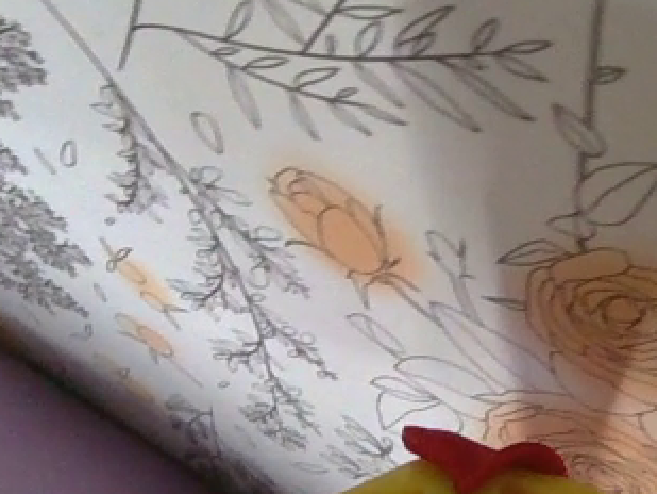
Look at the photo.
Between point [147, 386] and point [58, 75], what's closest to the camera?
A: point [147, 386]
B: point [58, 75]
B
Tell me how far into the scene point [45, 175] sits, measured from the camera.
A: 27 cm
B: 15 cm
B
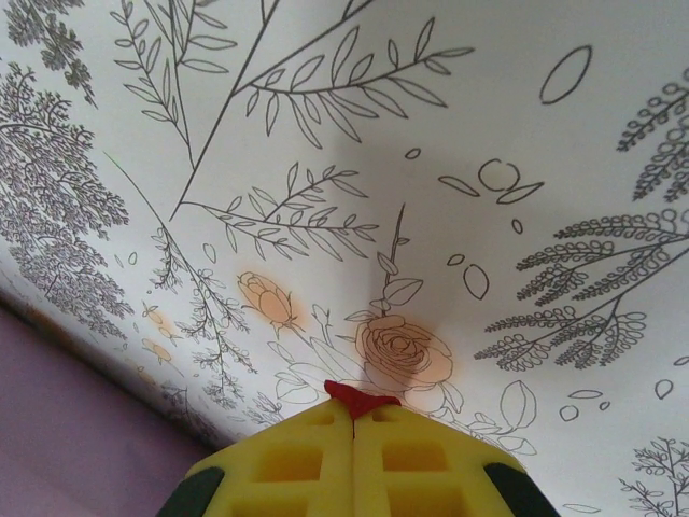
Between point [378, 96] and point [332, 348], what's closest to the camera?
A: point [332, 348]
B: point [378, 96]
B
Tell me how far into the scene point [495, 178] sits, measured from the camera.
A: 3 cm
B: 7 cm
B
